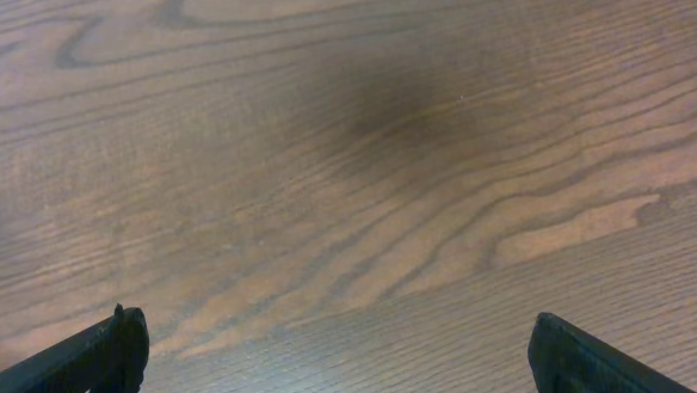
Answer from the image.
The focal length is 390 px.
depth from camera for the surface at 639,145
[A] 9.1 cm
[B] 49.3 cm
[C] 28.0 cm
[D] 15.9 cm
[C]
Find the depth of the surface at 421,308.
[A] 40.8 cm
[B] 26.0 cm
[B]
So how far is the surface at 99,298 from the surface at 639,145?
[A] 40.1 cm
[B] 20.9 cm
[C] 77.2 cm
[A]
distance camera the surface at 480,31
[A] 50.3 cm
[B] 82.2 cm
[C] 18.8 cm
[D] 30.7 cm
[D]
Please tell me the depth of the surface at 99,298 as seen from the camera.
[A] 58.4 cm
[B] 12.5 cm
[C] 27.0 cm
[C]
